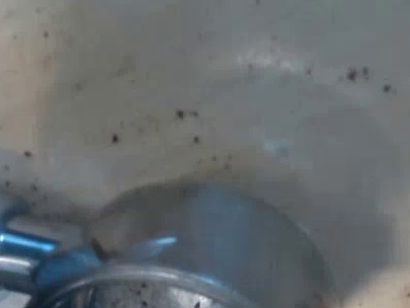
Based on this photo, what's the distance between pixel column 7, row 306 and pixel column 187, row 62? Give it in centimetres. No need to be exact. 10 cm.
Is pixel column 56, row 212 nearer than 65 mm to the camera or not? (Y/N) N.
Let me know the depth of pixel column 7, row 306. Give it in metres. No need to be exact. 0.17 m.
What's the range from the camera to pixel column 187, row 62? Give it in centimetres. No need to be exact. 12 cm.
